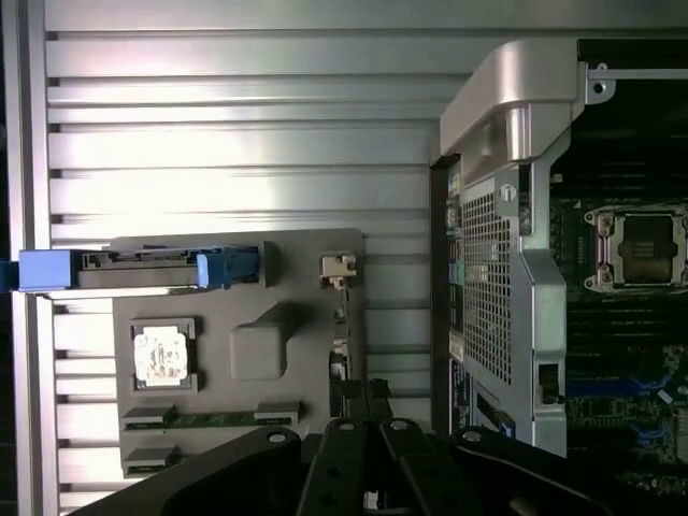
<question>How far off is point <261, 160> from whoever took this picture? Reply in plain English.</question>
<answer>Looks like 36.9 cm.</answer>
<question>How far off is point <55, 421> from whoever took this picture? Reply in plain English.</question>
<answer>Looks like 37.1 cm.</answer>
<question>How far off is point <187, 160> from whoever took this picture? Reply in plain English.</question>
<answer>Looks like 36.7 cm.</answer>
